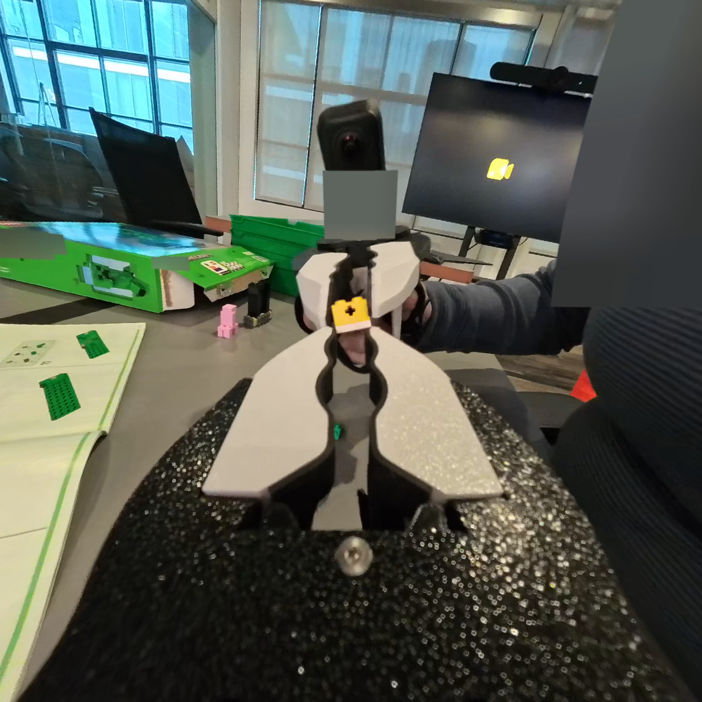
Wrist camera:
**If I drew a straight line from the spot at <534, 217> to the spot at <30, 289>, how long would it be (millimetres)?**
Roughly 3048 mm

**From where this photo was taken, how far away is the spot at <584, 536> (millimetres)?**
Roughly 56 mm

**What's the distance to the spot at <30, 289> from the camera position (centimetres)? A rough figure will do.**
Roughly 42 cm

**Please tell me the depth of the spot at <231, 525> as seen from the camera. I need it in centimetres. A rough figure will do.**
Roughly 6 cm

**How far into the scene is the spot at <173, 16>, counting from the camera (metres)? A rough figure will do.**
Roughly 3.47 m

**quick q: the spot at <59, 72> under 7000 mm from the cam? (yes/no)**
Yes

